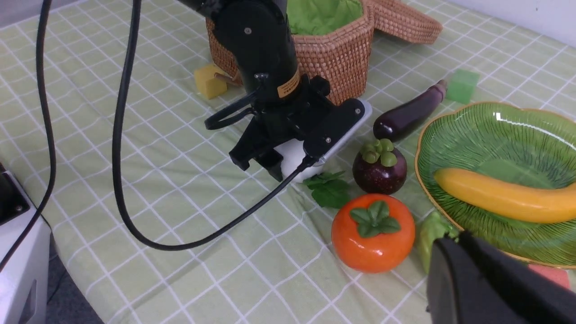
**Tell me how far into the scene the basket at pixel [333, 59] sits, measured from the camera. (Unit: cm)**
52.2 centimetres.

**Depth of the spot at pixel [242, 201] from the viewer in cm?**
49.9 centimetres.

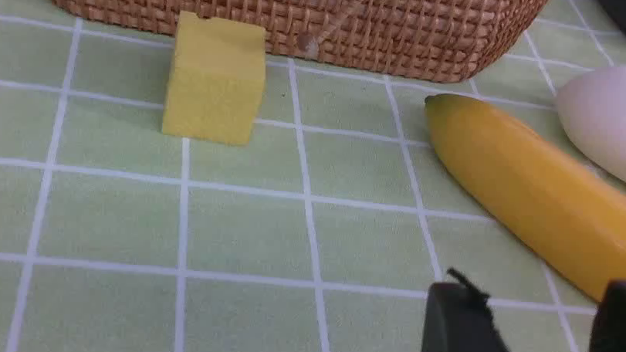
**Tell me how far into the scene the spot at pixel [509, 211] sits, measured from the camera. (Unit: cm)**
27.5 centimetres.

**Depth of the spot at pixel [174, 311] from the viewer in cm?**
21.1 centimetres.

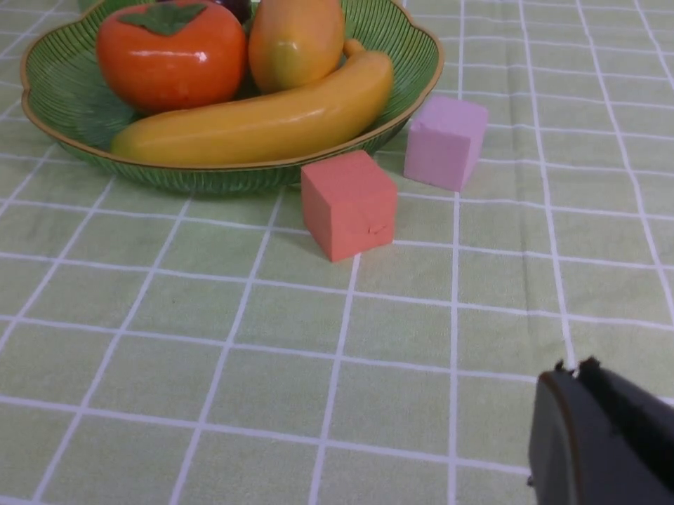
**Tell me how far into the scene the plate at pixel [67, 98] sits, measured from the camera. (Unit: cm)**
38.6 centimetres.

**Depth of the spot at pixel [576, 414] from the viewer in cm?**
9.3 centimetres.

